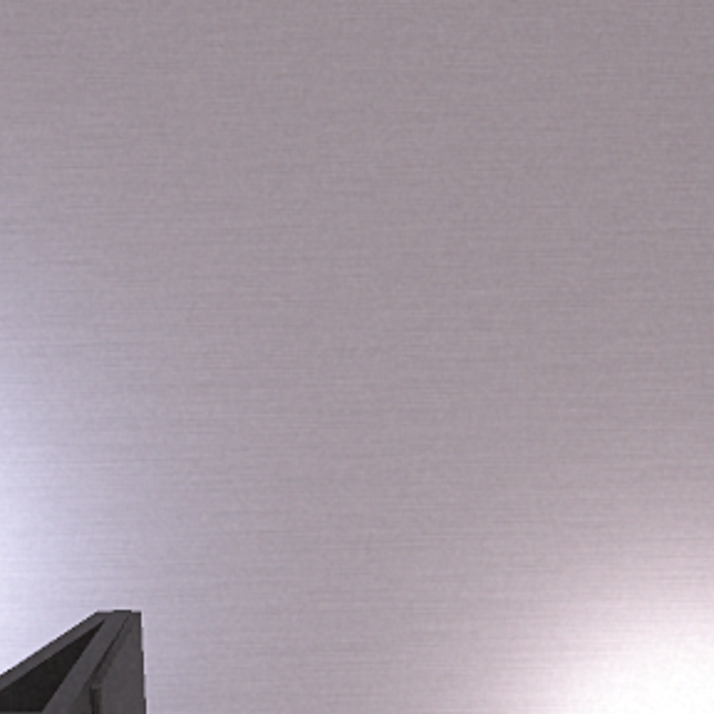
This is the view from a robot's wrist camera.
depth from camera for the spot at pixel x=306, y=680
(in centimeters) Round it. Estimated at 22 cm.
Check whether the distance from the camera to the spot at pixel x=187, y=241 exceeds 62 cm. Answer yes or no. no
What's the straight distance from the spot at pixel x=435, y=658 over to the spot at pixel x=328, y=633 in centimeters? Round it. My estimate is 2 cm.
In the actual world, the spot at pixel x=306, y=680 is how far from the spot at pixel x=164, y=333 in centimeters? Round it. It's about 9 cm.
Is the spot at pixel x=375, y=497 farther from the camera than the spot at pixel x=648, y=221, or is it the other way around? The spot at pixel x=648, y=221, by depth.
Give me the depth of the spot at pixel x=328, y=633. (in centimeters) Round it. Roughly 23 cm.
